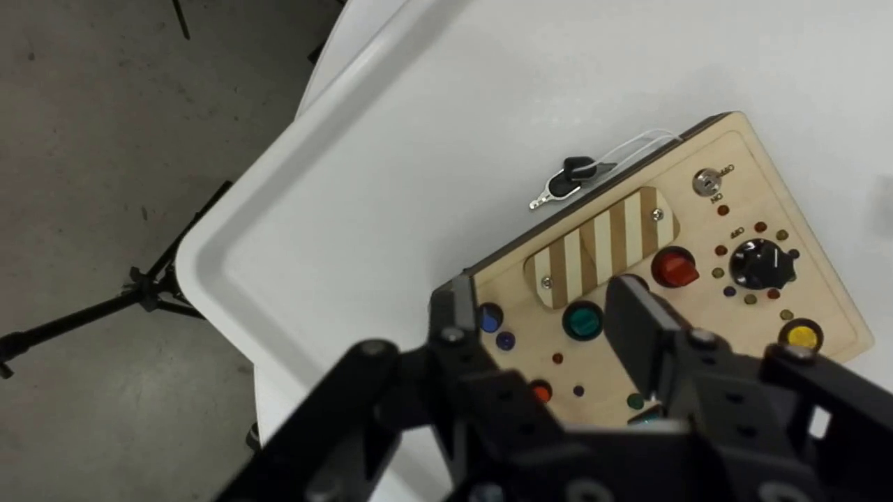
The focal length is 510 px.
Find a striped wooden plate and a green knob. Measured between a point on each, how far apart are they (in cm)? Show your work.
Striped wooden plate: at (601, 248), depth ≈ 27.0 cm
Green knob: at (582, 323), depth ≈ 27.6 cm
Difference across the image ≈ 4.1 cm
Depth difference = 27.6 − 27.0 = 0.6 cm
Distance = √(difference across the image² + depth difference²) = √(4.1² + 0.6²) = 4.1 cm
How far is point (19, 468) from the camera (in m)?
1.239
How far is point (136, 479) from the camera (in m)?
1.221
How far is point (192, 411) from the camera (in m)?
1.188
